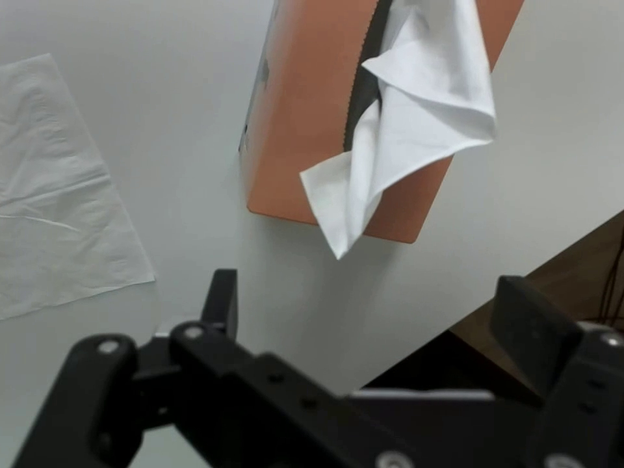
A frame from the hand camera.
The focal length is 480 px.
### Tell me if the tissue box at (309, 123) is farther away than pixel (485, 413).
yes

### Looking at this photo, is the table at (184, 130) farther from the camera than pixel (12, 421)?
no

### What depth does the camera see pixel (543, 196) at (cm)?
47.6 cm, roughly.

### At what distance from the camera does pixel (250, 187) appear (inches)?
The camera is 11.4 in from pixel (250, 187).

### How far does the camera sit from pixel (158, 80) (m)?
0.360 m.

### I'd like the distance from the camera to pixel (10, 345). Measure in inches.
It's about 17.5 in away.

